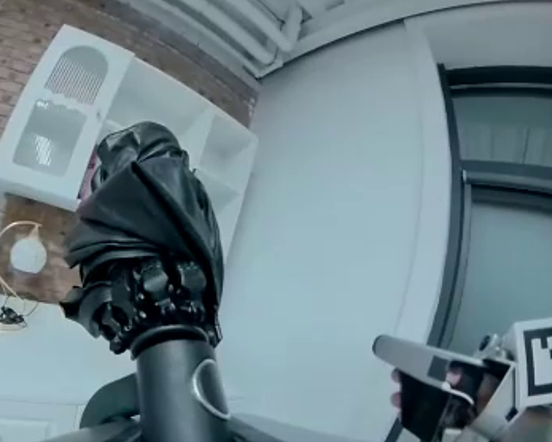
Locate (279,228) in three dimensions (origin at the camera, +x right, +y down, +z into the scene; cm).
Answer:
(1.6, 3.5, 124.7)

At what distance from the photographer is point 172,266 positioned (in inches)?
3.77

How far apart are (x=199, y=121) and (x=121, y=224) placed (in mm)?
1176

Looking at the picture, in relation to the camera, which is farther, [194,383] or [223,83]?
[223,83]

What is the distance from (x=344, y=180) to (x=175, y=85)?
821 mm

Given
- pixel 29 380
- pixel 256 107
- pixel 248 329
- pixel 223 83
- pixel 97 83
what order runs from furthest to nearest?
pixel 256 107 > pixel 223 83 > pixel 248 329 > pixel 97 83 > pixel 29 380

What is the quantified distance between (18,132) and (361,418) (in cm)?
147.9

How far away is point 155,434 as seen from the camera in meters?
0.056

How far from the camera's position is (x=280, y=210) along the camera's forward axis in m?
1.287

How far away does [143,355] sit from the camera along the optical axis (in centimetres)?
7.2

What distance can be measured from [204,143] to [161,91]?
0.313 metres

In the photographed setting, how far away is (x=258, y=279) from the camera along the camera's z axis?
1.186 meters

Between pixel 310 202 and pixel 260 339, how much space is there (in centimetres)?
67.5

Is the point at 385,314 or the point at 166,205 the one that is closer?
the point at 166,205

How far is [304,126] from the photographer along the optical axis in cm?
142.9

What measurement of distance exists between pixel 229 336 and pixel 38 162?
3.710 ft

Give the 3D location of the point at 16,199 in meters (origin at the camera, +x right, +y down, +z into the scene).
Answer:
(-1.032, -0.183, 0.649)

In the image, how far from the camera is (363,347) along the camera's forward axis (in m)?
0.793

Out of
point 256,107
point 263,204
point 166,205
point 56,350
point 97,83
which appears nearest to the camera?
point 166,205

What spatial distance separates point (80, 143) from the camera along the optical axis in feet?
2.130

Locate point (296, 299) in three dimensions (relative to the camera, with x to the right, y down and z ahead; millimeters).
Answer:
(99, 326, 1021)

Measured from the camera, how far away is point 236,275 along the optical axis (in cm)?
128.0
